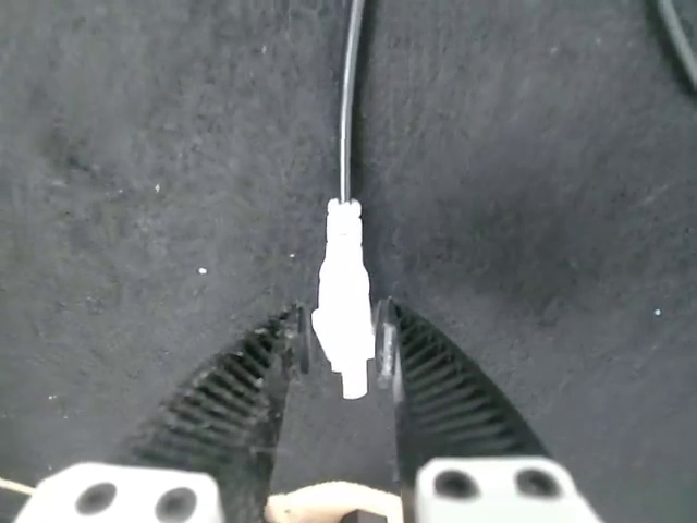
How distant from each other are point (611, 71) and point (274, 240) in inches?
3.46

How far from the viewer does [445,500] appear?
7.3cm

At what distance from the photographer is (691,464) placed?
167mm

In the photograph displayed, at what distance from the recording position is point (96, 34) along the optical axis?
4.30 inches

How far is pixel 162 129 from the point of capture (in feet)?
0.39

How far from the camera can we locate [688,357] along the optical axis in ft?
0.47

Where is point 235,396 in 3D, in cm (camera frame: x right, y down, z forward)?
(-2.1, 2.8, 9.8)

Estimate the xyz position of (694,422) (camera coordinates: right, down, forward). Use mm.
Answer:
(112, 54, 158)

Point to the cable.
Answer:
(349, 109)

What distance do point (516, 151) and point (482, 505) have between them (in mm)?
79

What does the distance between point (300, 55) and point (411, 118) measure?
29 mm

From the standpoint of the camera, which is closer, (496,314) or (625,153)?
(625,153)

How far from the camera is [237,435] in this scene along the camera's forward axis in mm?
88

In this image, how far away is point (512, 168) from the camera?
11.9 cm

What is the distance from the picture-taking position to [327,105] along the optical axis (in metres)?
0.11

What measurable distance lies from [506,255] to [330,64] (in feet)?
0.22

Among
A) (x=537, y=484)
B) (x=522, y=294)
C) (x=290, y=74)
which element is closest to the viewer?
(x=537, y=484)

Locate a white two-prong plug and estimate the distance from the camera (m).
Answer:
[345, 300], 0.122 m

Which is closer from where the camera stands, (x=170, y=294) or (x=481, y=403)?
(x=481, y=403)
